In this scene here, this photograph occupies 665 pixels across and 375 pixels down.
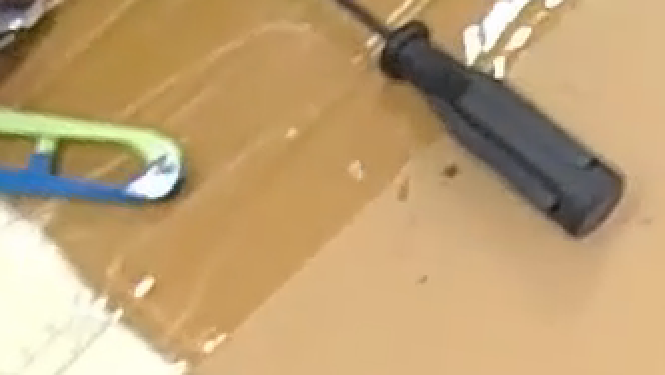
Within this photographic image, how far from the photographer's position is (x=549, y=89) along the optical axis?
43.3 cm

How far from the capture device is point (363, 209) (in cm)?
41.9

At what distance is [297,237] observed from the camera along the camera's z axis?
0.41 m

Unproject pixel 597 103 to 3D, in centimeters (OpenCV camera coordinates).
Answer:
(8.6, -2.7, 43.2)

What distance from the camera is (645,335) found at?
401 millimetres

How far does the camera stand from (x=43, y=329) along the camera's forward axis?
0.41m

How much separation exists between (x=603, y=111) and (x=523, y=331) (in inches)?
3.12

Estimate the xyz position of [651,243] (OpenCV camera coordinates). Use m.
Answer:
(0.098, 0.017, 0.411)

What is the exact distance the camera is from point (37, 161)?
424mm

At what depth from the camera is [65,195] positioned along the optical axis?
0.42 metres

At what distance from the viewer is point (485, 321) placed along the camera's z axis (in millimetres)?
404

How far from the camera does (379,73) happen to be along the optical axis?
1.431 feet

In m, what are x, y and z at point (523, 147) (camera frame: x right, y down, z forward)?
(0.057, -0.012, 0.399)

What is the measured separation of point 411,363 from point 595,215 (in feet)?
0.23

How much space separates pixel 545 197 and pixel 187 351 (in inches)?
4.52

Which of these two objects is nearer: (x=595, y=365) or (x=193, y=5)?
(x=595, y=365)

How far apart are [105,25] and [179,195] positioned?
0.227 ft

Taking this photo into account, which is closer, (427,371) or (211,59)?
(427,371)

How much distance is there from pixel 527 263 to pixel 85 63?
0.16 m

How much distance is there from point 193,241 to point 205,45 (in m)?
0.07
